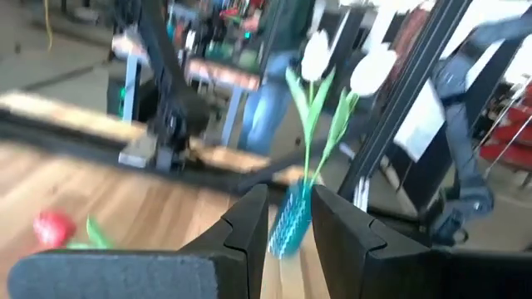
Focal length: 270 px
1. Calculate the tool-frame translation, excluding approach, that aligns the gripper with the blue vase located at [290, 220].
right: 23 millimeters; down: 183 millimeters
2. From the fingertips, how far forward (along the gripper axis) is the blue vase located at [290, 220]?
254 millimeters
